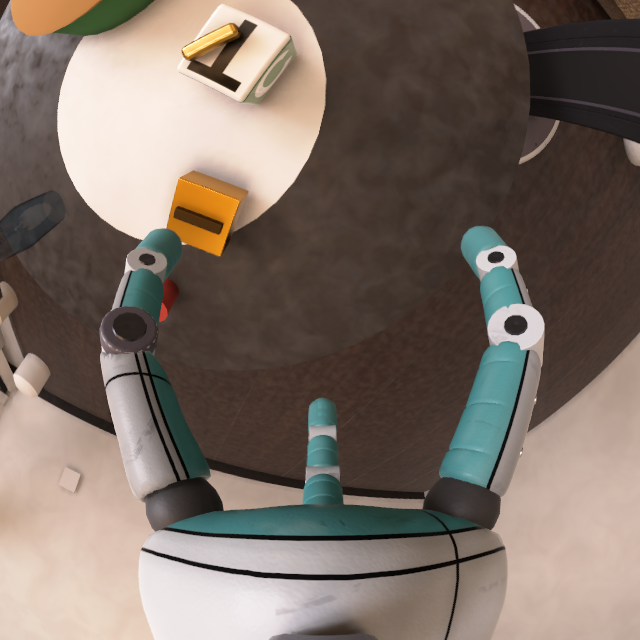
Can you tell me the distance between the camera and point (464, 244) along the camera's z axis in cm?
9.3

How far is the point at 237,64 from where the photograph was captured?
0.202 metres

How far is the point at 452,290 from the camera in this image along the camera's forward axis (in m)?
1.138

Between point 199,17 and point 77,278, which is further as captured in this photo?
point 77,278

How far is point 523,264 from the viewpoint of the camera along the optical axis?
41.01 inches

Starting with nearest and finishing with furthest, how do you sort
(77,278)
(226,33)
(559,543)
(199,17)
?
(226,33) → (199,17) → (77,278) → (559,543)

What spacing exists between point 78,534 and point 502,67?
9.660ft

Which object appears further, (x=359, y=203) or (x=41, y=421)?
(x=41, y=421)

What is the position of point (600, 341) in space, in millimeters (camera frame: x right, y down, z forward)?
(1945, 149, 1365)

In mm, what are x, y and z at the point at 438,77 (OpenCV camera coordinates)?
(154, -314, 266)

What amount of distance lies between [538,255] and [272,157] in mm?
1214

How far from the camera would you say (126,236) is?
1.337ft

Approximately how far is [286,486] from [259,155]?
2.703 metres

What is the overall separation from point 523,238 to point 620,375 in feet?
5.892

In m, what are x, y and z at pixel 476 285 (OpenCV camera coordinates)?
(0.665, -0.147, 1.119)

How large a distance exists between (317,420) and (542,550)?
9.441 feet

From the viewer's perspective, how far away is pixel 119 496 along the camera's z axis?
1.607m

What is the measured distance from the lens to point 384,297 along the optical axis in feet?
1.619

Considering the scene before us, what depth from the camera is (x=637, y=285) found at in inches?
41.76

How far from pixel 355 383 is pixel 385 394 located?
211 mm

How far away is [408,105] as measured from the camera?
0.971 feet

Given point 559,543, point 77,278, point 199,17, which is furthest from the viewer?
point 559,543
